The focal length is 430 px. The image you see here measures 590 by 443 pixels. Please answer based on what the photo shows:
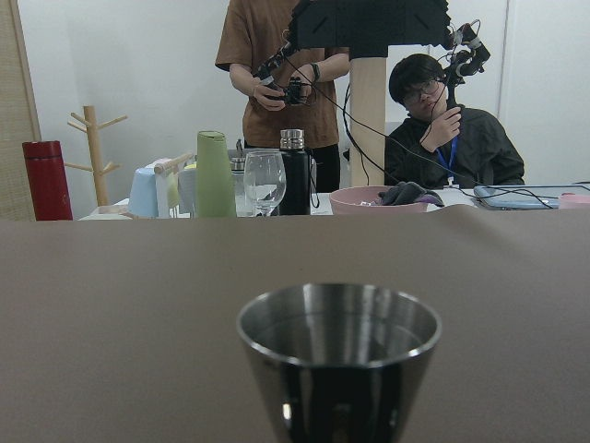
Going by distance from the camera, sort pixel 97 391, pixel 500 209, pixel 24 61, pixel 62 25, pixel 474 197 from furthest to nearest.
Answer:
pixel 62 25
pixel 24 61
pixel 474 197
pixel 500 209
pixel 97 391

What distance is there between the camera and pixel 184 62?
240.1cm

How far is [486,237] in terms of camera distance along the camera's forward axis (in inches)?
21.75

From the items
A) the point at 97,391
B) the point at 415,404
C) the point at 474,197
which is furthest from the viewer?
the point at 474,197

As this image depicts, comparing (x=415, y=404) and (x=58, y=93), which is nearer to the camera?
(x=415, y=404)

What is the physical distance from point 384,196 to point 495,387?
22.69 inches

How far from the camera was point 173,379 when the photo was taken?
0.285 metres

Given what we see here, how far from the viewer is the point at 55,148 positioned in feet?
2.615

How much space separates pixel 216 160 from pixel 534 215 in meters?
0.510

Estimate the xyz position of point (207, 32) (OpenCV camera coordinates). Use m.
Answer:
(-0.483, -1.054, 2.363)

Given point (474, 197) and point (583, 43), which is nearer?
point (474, 197)

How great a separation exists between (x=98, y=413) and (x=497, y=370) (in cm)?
25.4

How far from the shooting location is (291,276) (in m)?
0.449

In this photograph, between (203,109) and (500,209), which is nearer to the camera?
(500,209)

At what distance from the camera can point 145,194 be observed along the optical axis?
0.816m

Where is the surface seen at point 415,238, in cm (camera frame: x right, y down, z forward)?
(15.5, 1.9, 55.7)

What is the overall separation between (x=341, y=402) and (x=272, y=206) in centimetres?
61.0

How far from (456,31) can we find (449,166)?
1.704 feet

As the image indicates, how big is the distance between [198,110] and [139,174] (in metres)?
1.765

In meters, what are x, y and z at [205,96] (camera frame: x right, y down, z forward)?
(-0.516, -0.728, 2.447)

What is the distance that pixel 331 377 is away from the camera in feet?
0.535

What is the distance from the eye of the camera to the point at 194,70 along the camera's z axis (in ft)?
7.915

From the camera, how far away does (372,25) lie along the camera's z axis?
1.162 m
